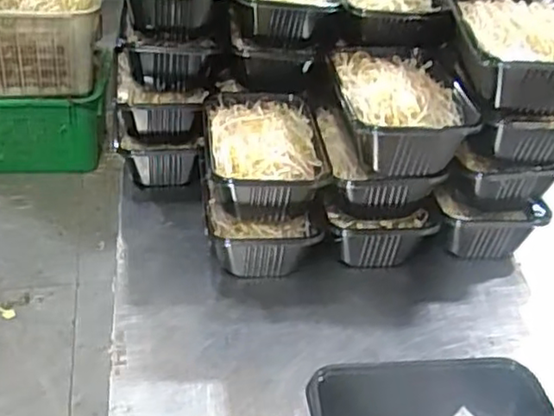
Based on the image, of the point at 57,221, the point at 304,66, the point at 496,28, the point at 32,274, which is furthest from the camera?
the point at 57,221

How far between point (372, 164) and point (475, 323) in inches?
7.60

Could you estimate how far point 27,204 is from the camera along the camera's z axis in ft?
7.198

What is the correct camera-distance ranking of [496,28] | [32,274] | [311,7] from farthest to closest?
[32,274] > [311,7] > [496,28]

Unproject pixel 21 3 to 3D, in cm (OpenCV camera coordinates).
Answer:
(-79.2, -63.2, 199.6)

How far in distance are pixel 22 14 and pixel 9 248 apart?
71.9 cm

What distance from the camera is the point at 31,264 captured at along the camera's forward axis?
1923 millimetres

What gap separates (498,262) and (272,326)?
0.884 feet

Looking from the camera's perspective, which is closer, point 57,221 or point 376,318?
point 376,318

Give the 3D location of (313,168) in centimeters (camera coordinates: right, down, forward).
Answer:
(3.6, -4.0, 67.5)

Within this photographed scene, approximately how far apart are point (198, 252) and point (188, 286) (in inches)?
2.08

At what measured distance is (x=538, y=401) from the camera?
55.9 cm

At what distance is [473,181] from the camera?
722 mm

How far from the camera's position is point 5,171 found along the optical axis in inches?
90.01

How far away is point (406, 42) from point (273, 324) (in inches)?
13.24

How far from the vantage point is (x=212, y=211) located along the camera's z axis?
69.4cm

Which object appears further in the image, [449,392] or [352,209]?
[352,209]

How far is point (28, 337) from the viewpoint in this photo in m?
1.739

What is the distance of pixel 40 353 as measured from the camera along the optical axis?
171.3 centimetres

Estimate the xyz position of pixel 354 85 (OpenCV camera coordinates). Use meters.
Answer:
(0.077, -0.125, 0.680)

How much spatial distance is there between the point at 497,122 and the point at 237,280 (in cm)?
30.3

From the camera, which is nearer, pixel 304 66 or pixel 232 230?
pixel 232 230

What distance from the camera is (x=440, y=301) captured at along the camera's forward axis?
2.333 ft
